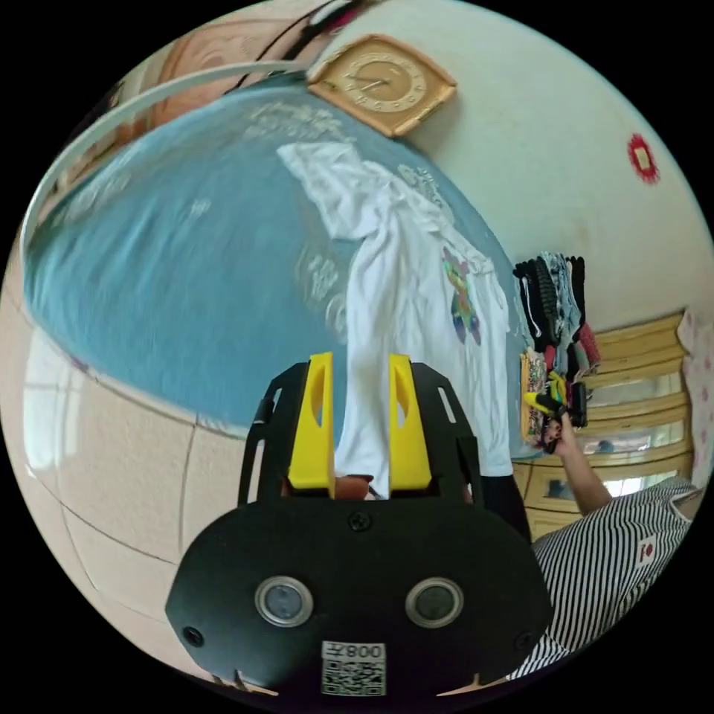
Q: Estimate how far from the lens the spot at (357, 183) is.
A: I'd estimate 31.8 cm.
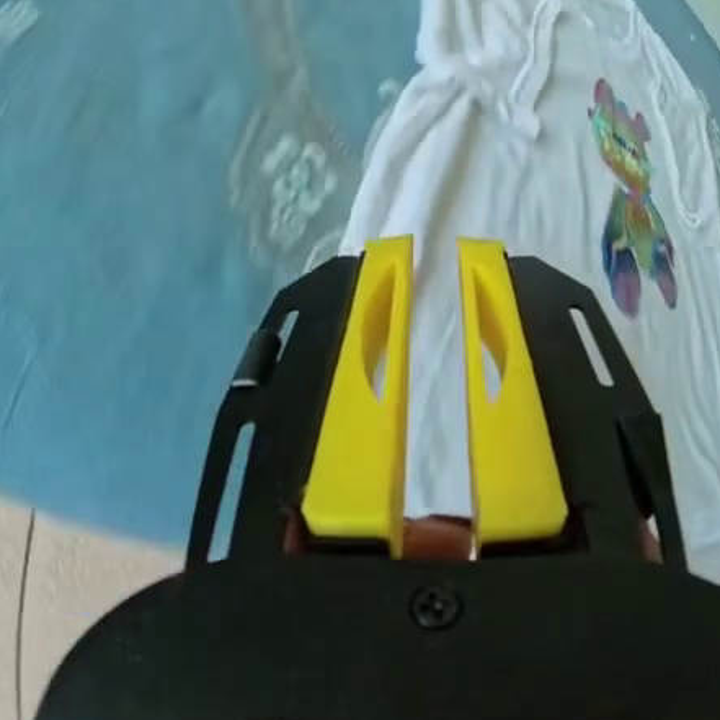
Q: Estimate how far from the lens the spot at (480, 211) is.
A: I'd estimate 29.4 cm.
